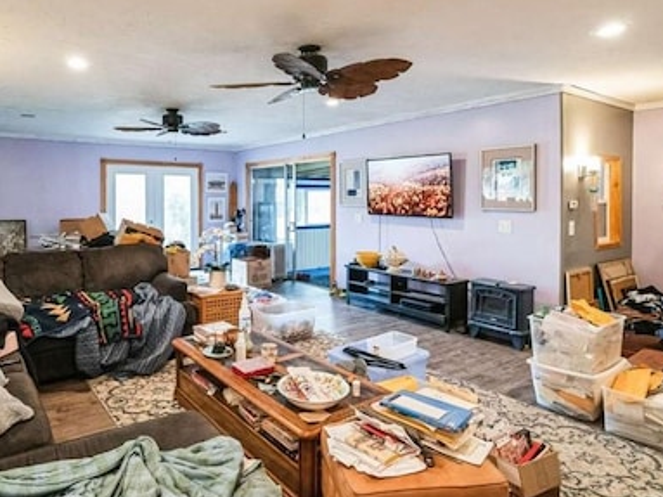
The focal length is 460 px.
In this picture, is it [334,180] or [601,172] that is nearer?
[601,172]

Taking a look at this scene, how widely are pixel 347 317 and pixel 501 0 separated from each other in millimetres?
3676

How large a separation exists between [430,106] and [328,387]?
388 centimetres

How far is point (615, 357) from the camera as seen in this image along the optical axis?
3.35 m

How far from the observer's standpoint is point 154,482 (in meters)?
1.42

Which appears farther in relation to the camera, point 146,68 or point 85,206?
point 85,206

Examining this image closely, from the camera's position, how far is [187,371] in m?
2.97

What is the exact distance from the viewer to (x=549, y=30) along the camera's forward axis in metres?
2.97

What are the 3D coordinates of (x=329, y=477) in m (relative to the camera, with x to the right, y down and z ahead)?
(-0.02, 0.89, 1.90)

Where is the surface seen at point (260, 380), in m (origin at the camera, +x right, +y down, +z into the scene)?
(-0.37, 0.65, 2.35)

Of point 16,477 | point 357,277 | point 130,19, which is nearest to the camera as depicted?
point 16,477

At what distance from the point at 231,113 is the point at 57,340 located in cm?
323

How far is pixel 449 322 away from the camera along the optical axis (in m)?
5.01

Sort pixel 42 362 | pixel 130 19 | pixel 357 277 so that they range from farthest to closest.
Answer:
pixel 357 277
pixel 42 362
pixel 130 19

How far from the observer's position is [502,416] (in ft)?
10.4

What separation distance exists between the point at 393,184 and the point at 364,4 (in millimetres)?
3437

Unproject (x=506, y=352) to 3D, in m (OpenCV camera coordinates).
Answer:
(1.52, 0.91, 4.49)

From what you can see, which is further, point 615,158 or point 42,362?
point 615,158

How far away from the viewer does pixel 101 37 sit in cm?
272

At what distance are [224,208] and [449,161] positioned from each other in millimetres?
4970

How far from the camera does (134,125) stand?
6.02 m

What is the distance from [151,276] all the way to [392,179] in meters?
3.07

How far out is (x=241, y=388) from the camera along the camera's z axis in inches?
89.3
